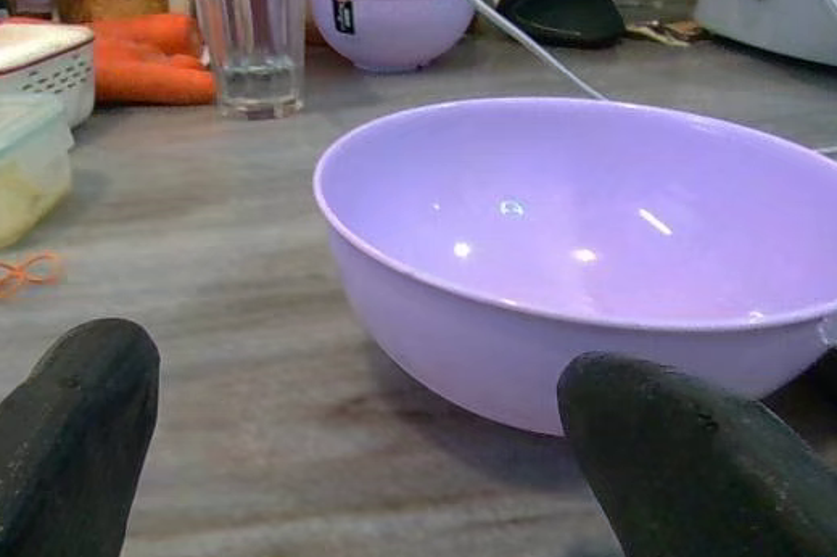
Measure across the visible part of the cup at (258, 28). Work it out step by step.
Actual span ~ 6.5 cm
Opposite edges: (202, 28), (303, 28)
Span in pixels = 303 - 202 = 101 px
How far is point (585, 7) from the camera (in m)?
0.555
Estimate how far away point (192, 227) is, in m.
0.294
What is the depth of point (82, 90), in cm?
39.2
